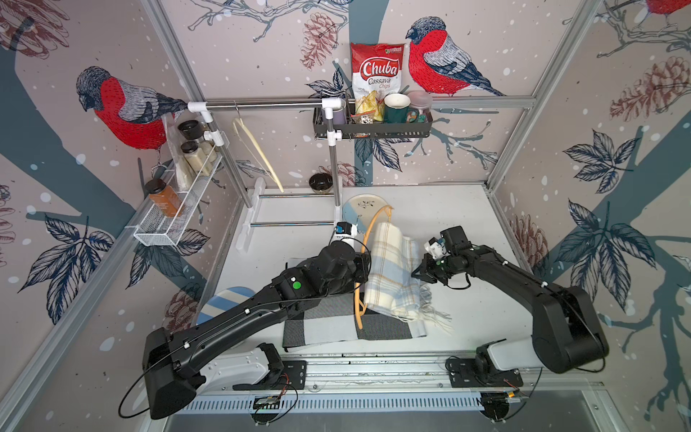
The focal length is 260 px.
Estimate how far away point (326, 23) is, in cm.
79.7
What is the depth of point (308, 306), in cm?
50.6
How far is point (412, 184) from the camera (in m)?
1.265
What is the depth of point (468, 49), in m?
0.848
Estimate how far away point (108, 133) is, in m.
0.609
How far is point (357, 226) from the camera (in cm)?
65.6
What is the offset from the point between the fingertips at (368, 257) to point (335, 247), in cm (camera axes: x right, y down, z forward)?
-7.7, -5.6, -19.2
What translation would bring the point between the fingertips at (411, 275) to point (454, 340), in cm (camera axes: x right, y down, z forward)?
11.9, 18.5, -5.4
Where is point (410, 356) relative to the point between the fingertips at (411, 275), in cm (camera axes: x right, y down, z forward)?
-2.2, 22.0, -8.3
